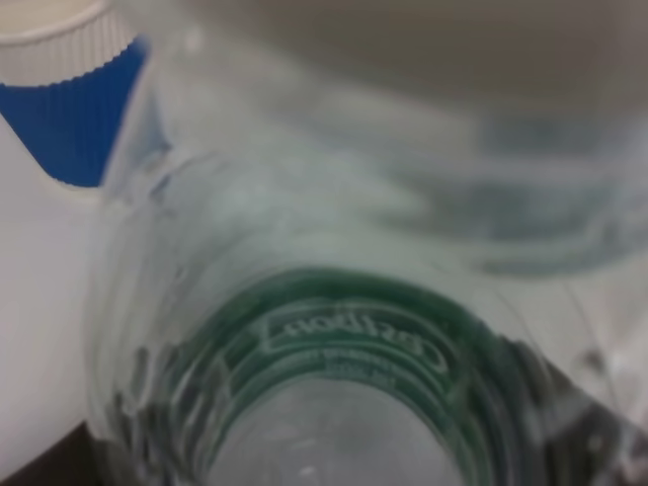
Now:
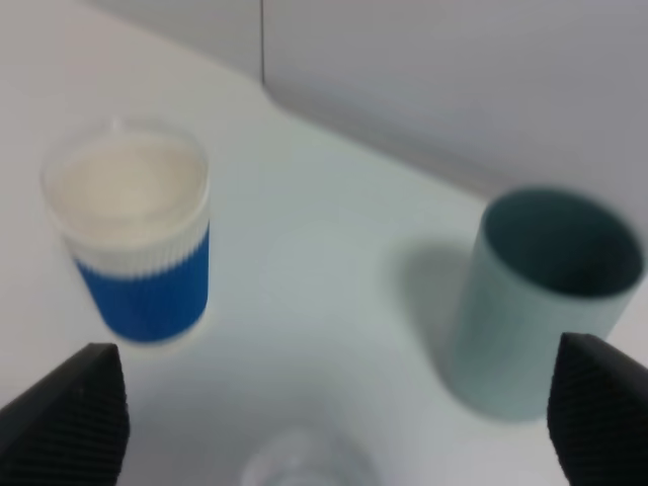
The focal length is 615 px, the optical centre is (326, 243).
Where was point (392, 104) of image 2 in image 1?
out of view
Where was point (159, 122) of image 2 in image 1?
out of view
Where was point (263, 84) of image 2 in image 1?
out of view
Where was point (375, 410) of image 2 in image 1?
[387, 238]
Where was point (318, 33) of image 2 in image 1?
out of view
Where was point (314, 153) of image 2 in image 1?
out of view
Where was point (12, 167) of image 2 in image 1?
out of view
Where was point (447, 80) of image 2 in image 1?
out of view
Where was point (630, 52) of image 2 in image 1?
out of view
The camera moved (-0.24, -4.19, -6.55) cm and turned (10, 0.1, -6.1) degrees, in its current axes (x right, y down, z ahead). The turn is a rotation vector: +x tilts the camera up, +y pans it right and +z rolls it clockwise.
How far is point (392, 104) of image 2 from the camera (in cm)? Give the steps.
Match in image 1: out of view, so can't triangulate
Depth ≈ 48.2 cm
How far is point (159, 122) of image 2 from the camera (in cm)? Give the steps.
Match in image 1: out of view, so can't triangulate
Depth ≈ 51.1 cm
